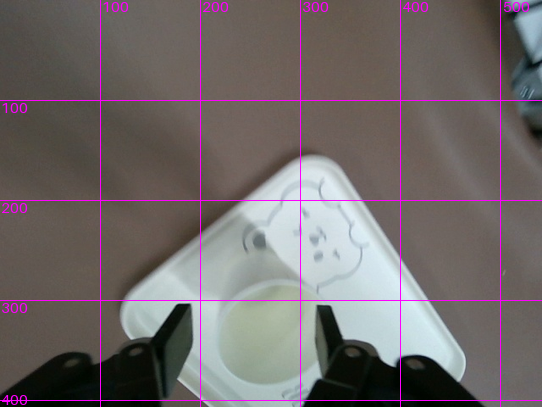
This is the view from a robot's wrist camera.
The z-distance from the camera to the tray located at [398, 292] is 0.32 m.
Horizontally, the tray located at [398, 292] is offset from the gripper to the right.
